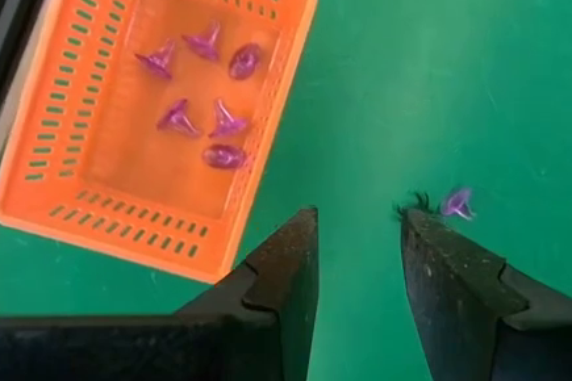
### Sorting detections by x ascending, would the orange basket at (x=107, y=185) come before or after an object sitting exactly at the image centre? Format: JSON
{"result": "before"}

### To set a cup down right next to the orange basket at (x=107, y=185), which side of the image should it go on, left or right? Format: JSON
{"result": "left"}

